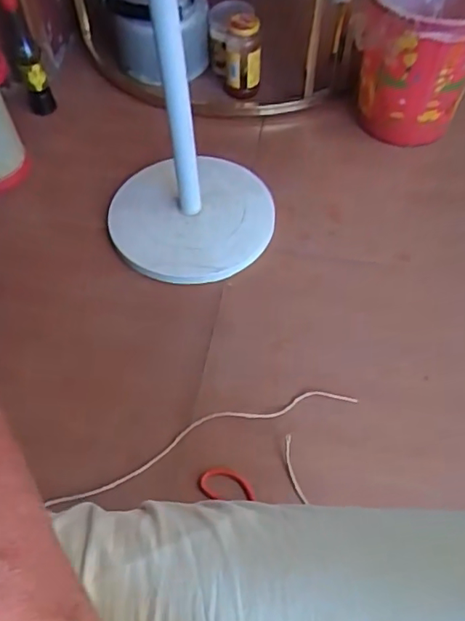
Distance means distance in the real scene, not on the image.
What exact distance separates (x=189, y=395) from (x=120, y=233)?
329 mm

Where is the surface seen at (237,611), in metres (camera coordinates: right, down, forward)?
(0.003, 0.149, 0.262)

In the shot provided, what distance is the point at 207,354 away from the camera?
2.879ft

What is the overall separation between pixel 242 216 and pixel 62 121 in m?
0.48

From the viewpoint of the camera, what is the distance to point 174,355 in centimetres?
88.0

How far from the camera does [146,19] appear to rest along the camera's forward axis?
1.23m

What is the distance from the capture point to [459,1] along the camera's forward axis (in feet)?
3.68

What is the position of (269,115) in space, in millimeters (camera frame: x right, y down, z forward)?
(80, -420, 1234)

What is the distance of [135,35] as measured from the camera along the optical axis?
1.24 metres

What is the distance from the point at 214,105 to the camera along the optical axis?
1220 millimetres

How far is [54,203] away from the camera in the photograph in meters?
1.11

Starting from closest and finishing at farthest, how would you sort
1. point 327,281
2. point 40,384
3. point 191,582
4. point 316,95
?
1. point 191,582
2. point 40,384
3. point 327,281
4. point 316,95

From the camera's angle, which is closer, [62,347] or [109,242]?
[62,347]

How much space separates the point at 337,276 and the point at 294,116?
1.440ft

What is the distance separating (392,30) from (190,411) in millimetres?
732

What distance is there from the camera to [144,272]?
3.170 feet

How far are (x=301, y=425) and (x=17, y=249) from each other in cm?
61.6

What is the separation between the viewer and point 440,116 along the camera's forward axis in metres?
1.11

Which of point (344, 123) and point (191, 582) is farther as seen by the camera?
point (344, 123)

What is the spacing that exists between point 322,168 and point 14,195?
2.034 feet

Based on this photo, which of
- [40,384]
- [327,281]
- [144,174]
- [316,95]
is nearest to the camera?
[40,384]

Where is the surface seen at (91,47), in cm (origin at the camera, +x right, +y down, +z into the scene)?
(-33.1, -61.4, 135.1)

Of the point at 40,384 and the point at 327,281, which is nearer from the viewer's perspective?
the point at 40,384
